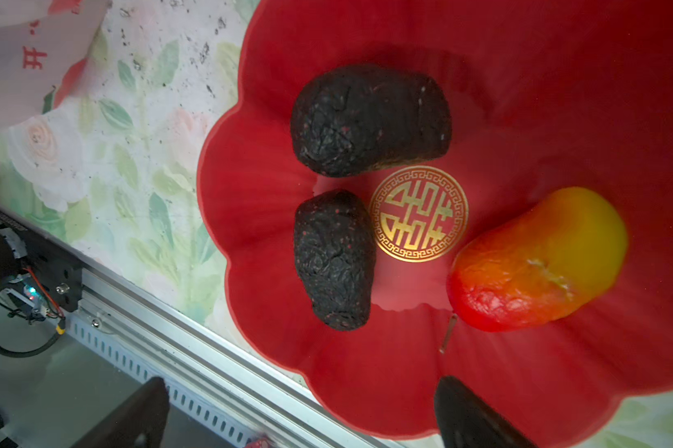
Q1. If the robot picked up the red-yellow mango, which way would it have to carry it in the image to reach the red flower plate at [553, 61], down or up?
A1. up

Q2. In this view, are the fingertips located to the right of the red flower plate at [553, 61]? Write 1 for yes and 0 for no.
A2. 0

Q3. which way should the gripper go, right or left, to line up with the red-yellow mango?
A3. right

